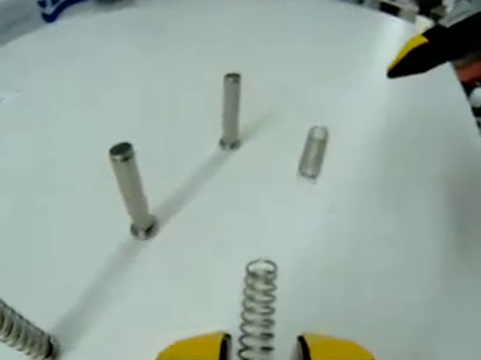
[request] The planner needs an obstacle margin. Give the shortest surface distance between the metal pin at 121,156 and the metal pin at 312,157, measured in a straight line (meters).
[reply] ~0.101 m
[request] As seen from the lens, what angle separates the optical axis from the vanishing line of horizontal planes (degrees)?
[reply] ~43 degrees
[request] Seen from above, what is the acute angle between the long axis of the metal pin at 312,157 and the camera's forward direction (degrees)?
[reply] ~17 degrees
